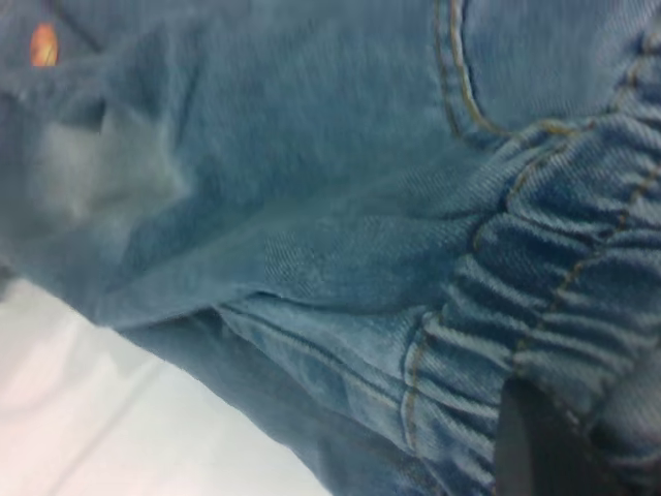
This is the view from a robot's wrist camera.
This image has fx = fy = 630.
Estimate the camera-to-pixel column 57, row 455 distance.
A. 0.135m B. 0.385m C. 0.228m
B
